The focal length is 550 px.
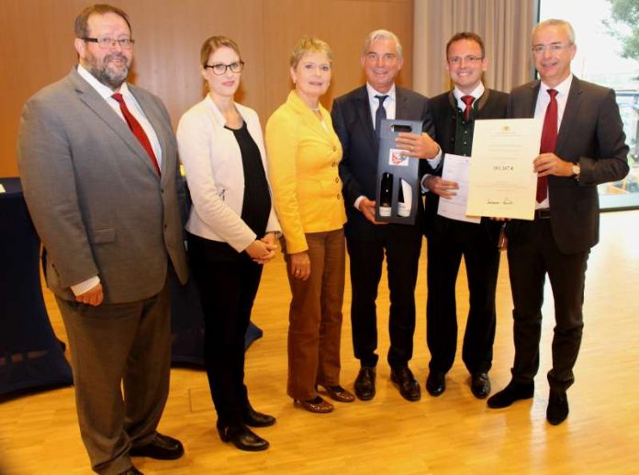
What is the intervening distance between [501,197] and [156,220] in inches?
57.7

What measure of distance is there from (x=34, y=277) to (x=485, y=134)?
2394 mm

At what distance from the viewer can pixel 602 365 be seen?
3.22 m

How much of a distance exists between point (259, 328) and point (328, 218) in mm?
1589

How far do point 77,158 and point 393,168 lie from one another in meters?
1.37

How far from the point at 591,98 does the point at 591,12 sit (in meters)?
5.89

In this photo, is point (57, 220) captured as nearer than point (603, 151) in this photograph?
Yes

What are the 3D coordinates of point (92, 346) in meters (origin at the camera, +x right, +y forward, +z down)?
(-0.83, 2.02, 0.40)

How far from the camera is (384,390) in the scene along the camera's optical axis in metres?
2.99

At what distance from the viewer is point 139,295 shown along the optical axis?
80.2 inches

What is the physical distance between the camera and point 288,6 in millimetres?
5984

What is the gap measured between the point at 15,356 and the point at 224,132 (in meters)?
1.84

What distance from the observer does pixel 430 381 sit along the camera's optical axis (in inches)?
117

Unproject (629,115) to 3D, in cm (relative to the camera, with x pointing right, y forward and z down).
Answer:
(422, 755, -166)

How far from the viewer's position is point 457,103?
8.78 ft

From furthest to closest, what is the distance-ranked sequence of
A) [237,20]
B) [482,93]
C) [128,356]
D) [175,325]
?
[237,20], [175,325], [482,93], [128,356]

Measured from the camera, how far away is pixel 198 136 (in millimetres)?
2105

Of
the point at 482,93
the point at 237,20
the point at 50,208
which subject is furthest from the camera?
the point at 237,20

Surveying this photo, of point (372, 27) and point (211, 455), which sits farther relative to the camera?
point (372, 27)

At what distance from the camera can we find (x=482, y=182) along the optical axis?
2.49m

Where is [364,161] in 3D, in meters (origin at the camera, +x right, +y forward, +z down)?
(0.22, 2.69, -0.37)

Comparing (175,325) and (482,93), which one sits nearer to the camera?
(482,93)

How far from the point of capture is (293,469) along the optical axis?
91.8 inches
